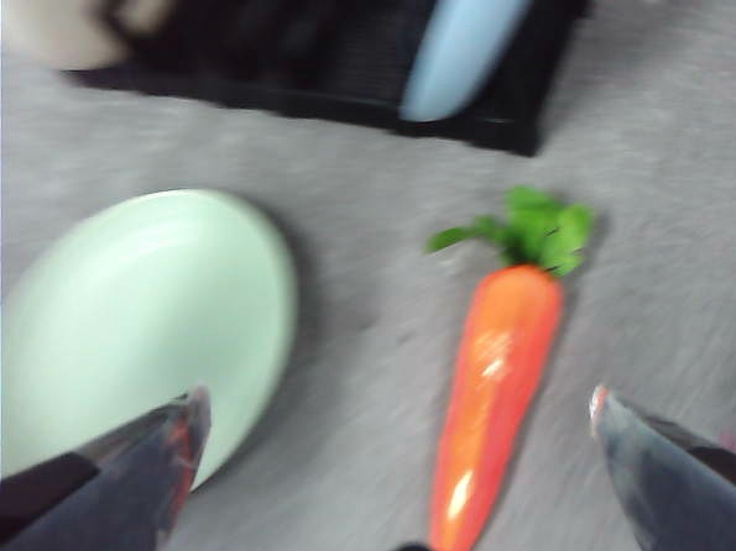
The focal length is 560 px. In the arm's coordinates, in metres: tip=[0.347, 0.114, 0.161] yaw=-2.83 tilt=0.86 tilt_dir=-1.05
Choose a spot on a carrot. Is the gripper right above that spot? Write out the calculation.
Carrot: pixel (495, 384)
Going straight down, the gripper lands at: (472, 479)
Error right in the image ≈ 0.014 m
Error up in the image ≈ 0.039 m
Image right, in the arm's axes = (cos(yaw), sin(yaw)) = (cos(-2.83), sin(-2.83)) = (-0.952, -0.307)
Image up, in the arm's axes = (-sin(yaw), cos(yaw)) = (0.307, -0.952)
Move = error right · image right + error up · image up = 0.014 · (-0.952, -0.307) + 0.039 · (0.307, -0.952) = (-0.001, -0.041) m
New position = tip + move = (0.347, 0.114) + (-0.001, -0.041) = (0.346, 0.073) m
Length of the move = √((-0.001)² + (-0.041)²) = 0.041 m
Lined up (within 0.02 m)? 0.041 ≥ 0.02, so no
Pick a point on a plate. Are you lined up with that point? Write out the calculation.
Plate: pixel (137, 321)
Going straight down, the gripper lands at: (472, 479)
Error right in the image ≈ -0.209 m
Error up in the image ≈ 0.104 m
Image right, in the arm's axes = (cos(yaw), sin(yaw)) = (cos(-2.83), sin(-2.83)) = (-0.952, -0.307)
Image up, in the arm's axes = (-sin(yaw), cos(yaw)) = (0.307, -0.952)
Move = error right · image right + error up · image up = -0.209 · (-0.952, -0.307) + 0.104 · (0.307, -0.952) = (0.231, -0.035) m
New position = tip + move = (0.347, 0.114) + (0.231, -0.035) = (0.578, 0.079) m
Length of the move = √(0.231² + (-0.035)²) = 0.234 m
Lined up (within 0.02 m)? 0.234 ≥ 0.02, so no
